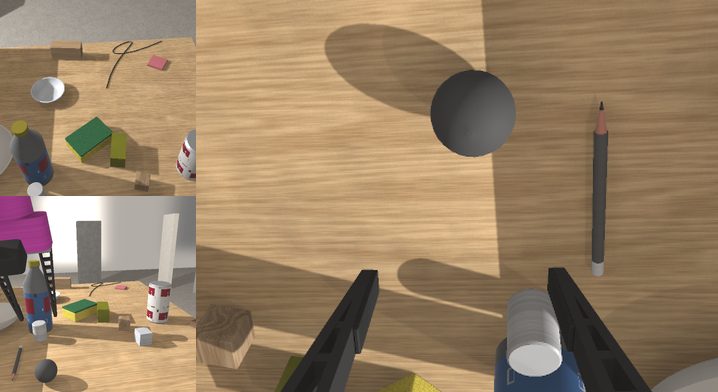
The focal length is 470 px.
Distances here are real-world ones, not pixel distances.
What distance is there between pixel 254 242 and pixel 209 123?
0.299 feet

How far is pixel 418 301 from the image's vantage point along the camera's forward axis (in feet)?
1.14

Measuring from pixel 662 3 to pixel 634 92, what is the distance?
0.143 ft

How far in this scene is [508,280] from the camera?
12.91 inches

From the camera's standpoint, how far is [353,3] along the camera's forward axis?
232 mm

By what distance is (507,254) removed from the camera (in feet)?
1.03

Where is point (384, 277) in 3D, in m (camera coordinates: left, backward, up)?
(0.052, -0.338, -0.059)

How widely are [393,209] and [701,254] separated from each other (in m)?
0.20

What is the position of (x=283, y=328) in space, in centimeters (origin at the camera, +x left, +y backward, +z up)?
(14.0, -38.2, -10.7)

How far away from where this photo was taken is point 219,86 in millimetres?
265

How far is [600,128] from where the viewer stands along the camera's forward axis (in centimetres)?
24.9

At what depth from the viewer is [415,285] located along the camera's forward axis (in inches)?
13.38

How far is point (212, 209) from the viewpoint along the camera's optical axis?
12.49 inches

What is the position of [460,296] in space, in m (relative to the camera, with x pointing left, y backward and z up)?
(-0.003, -0.342, -0.073)

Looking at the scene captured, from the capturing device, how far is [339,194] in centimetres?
30.0

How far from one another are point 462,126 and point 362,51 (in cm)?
7.3
